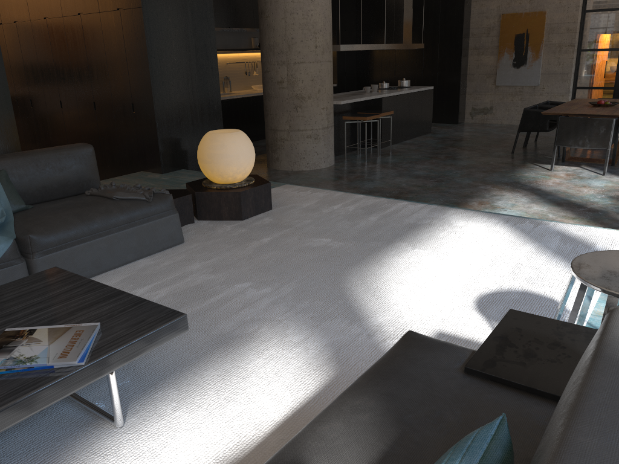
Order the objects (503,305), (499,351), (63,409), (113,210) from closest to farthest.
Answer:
(499,351) < (63,409) < (503,305) < (113,210)

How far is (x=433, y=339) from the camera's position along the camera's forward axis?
1.64 meters

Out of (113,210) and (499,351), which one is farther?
(113,210)

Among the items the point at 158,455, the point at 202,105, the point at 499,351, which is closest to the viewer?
the point at 499,351

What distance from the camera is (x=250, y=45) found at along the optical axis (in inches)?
467

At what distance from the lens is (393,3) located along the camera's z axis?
10184 millimetres

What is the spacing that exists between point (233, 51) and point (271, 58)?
4149mm

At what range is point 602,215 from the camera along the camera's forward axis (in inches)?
215

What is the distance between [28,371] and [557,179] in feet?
22.6

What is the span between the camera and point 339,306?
2.69 metres

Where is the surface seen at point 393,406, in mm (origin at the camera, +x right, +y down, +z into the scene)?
(205, 427, 1313)

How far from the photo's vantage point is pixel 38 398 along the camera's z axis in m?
1.56

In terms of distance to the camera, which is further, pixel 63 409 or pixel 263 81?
pixel 263 81

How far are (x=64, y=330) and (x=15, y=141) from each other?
3405 mm

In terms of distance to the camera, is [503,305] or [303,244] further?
[303,244]

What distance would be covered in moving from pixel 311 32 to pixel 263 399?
6512mm

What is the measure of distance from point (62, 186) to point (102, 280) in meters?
0.80

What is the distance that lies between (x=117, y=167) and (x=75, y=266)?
3.64 m

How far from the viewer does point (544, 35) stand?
11.3 meters

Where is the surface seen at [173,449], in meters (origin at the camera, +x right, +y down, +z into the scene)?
(-0.44, 0.71, 1.74)

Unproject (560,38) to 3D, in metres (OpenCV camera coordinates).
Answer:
(5.20, -4.01, 11.10)

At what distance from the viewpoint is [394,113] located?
985 cm

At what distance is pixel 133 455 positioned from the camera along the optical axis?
1719 millimetres
